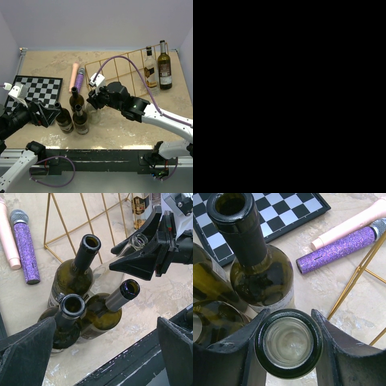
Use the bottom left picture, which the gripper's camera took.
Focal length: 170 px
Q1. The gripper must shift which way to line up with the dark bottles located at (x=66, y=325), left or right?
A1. left

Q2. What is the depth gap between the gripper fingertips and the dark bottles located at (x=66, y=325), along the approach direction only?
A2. 3.8 centimetres

